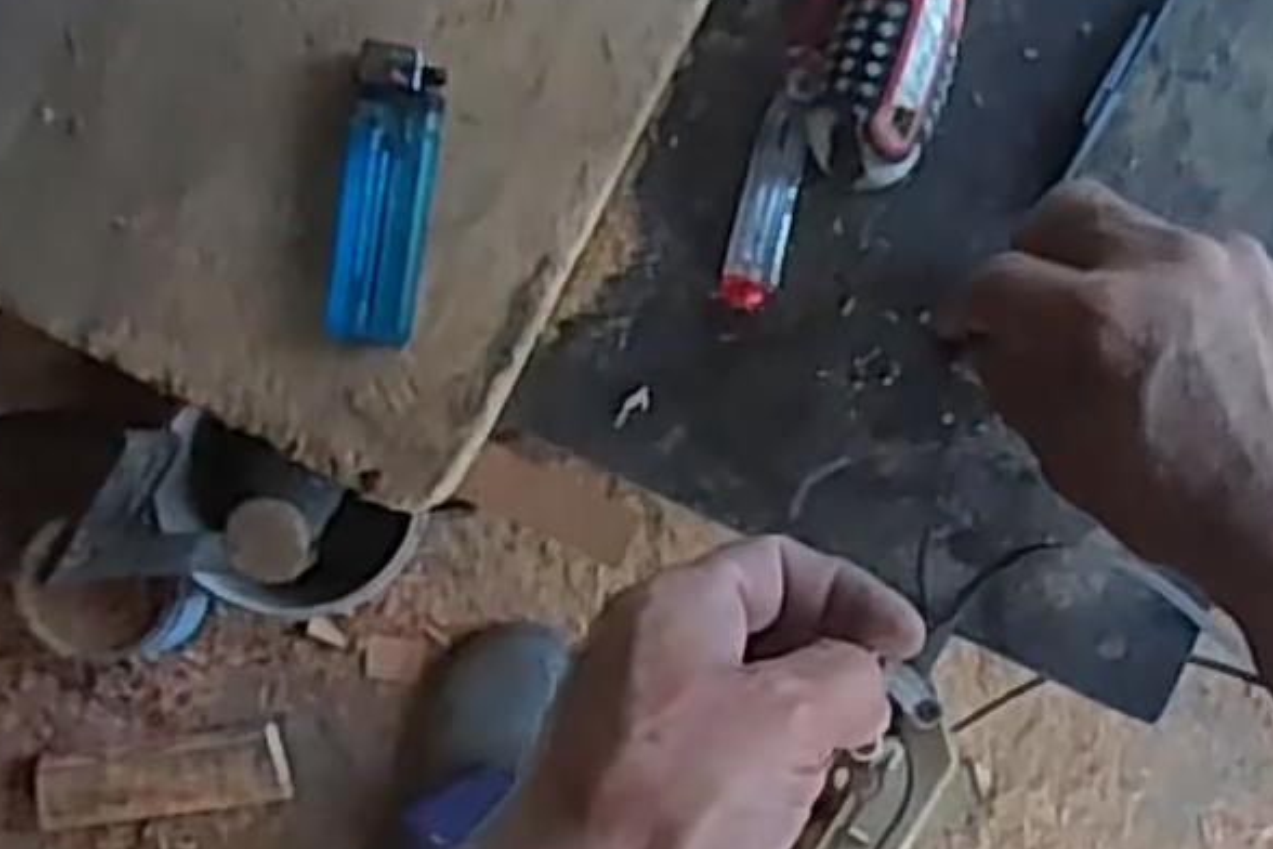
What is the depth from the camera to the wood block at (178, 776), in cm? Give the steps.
Edges: (30, 797), (291, 764)
True size across the line of sight ≈ 20.9 cm
Size in pixels = √((291 − 30)² + (797 − 764)²) = 263 px
Focal length ≈ 1530 px
Distance = focal length × true size / size in pixels = 1530 × 20.9 / 263 = 121.6 cm
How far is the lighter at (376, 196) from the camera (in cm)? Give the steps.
Edges: (405, 47), (361, 349)
True size across the line of sight ≈ 8.3 cm
Size in pixels = √((405 − 361)² + (349 − 47)²) = 305 px
Distance = focal length × true size / size in pixels = 1530 × 8.3 / 305 = 41.6 cm
